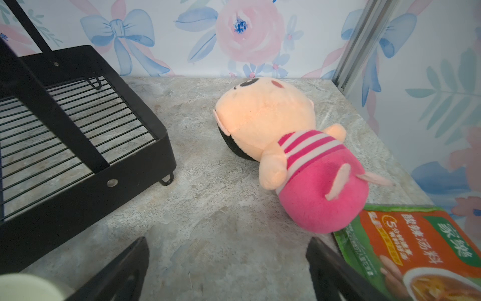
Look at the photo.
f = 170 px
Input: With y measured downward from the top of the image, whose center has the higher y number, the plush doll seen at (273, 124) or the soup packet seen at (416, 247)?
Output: The soup packet.
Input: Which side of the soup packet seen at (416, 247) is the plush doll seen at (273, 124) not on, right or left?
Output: Right.
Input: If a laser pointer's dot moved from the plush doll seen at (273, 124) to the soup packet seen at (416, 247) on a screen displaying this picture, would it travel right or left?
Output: Right.
